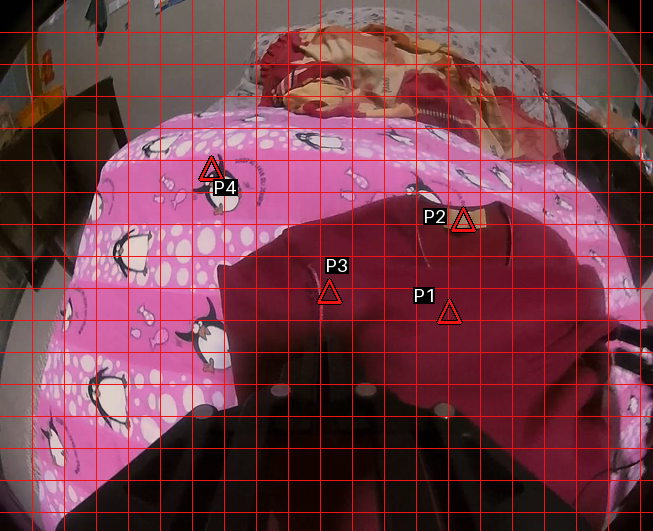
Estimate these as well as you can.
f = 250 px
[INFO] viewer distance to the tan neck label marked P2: 8 in
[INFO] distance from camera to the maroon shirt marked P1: 7 in
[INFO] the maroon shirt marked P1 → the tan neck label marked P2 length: 4 in
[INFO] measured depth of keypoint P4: 8 in
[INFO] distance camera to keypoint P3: 7 in
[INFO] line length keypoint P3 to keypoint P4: 7 in
